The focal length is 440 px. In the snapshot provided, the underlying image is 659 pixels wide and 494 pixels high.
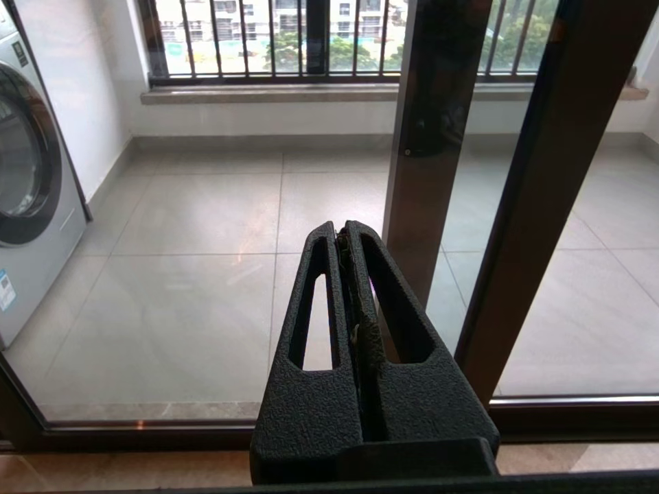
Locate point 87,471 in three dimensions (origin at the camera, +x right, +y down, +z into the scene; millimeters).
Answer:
(-530, 491, 936)

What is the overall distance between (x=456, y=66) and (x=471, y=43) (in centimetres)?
2.5

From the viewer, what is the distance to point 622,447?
0.99 m

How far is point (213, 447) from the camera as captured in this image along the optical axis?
966mm

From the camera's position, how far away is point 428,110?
19.99 inches

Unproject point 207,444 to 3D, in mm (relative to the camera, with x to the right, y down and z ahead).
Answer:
(-269, 435, 959)

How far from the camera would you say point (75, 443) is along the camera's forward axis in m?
0.98

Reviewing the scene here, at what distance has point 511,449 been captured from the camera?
3.260 ft

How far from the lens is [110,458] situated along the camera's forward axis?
95.6 cm

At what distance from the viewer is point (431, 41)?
0.46 m

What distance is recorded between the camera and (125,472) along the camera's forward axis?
3.055 feet

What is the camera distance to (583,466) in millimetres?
957

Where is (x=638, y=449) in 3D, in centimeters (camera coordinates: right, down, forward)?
(67.3, 44.3, 99.1)
